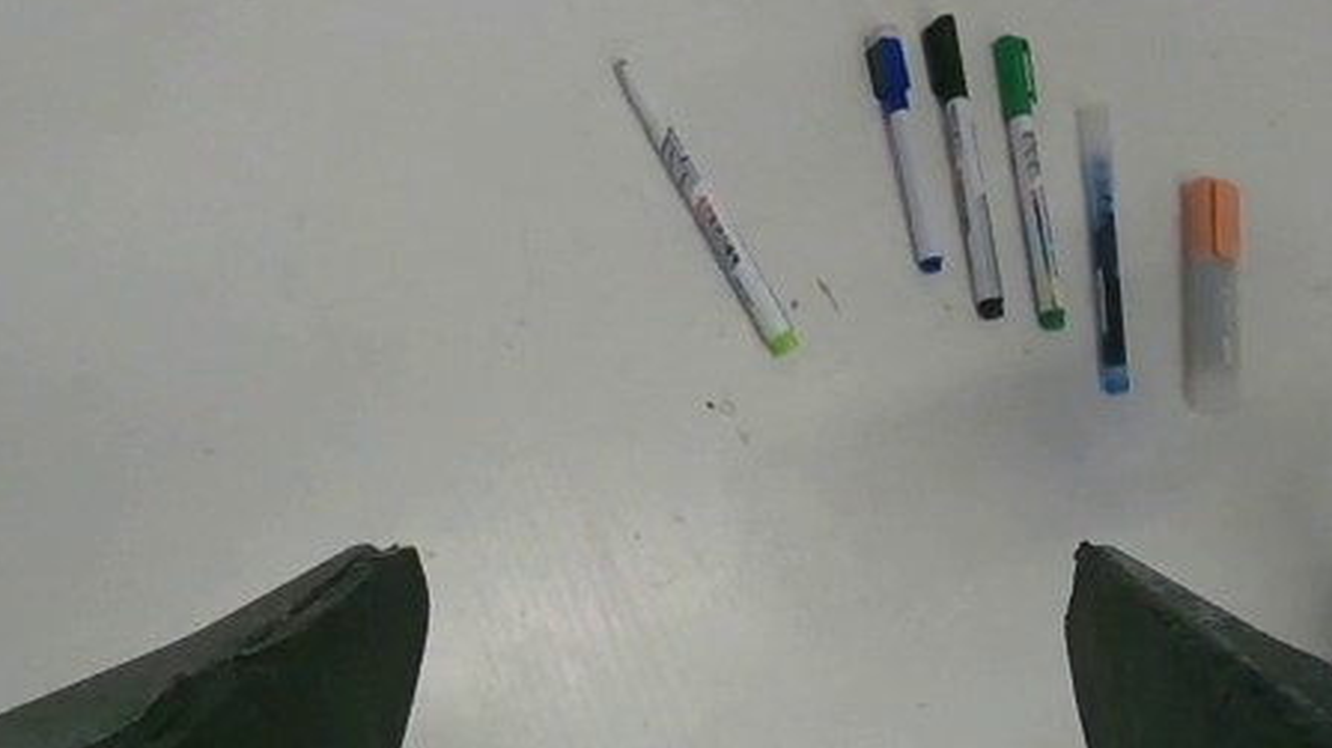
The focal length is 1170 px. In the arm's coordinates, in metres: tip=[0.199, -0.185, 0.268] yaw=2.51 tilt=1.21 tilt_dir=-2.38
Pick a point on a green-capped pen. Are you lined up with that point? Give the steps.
Green-capped pen: at (1014, 52)
Going straight down, the gripper lands at: (406, 694)
Gap right in the image ~ 0.241 m
Gap up in the image ~ 0.294 m
Image right, in the arm's axes = (cos(yaw), sin(yaw)) = (cos(2.51), sin(2.51)) = (-0.807, 0.590)
Image up, in the arm's axes = (-sin(yaw), cos(yaw)) = (-0.590, -0.807)
Move = gap right * image right + gap up * image up = 0.241 * (-0.807, 0.590) + 0.294 * (-0.590, -0.807) = (-0.368, -0.095) m
Target = tip + move = (0.199, -0.185) + (-0.368, -0.095) = (-0.169, -0.280) m
Distance to move = sqrt((-0.368)**2 + (-0.095)**2) = 0.380 m
Lined up (within 0.02 m)? 0.380 >= 0.02, so no
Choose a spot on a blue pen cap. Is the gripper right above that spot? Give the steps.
Blue pen cap: at (889, 67)
Going straight down, the gripper lands at: (406, 694)
Gap right in the image ~ 0.173 m
Gap up in the image ~ 0.267 m
Image right, in the arm's axes = (cos(yaw), sin(yaw)) = (cos(2.51), sin(2.51)) = (-0.807, 0.590)
Image up, in the arm's axes = (-sin(yaw), cos(yaw)) = (-0.590, -0.807)
Move = gap right * image right + gap up * image up = 0.173 * (-0.807, 0.590) + 0.267 * (-0.590, -0.807) = (-0.297, -0.113) m
Target = tip + move = (0.199, -0.185) + (-0.297, -0.113) = (-0.098, -0.298) m
Distance to move = sqrt((-0.297)**2 + (-0.113)**2) = 0.318 m
Lined up (within 0.02 m)? 0.318 >= 0.02, so no
